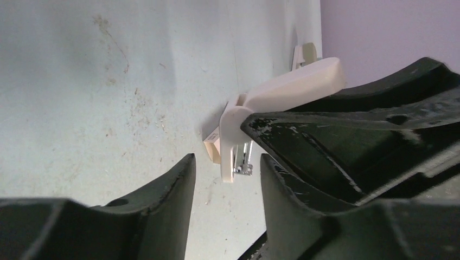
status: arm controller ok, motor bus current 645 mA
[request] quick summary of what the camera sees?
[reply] A black and white object sits at the right above a pale surface with brownish specks, with a mauve area at the upper right and dark gripper parts along the bottom.
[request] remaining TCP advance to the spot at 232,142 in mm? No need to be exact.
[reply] 10 millimetres
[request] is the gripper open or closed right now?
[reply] Open, at least partly
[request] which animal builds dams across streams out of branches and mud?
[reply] Beavers build dams from branches and mud.
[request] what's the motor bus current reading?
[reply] 645 mA
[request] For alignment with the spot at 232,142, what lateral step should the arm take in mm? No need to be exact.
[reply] 3 millimetres to the right
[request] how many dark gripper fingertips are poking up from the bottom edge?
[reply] There are two.
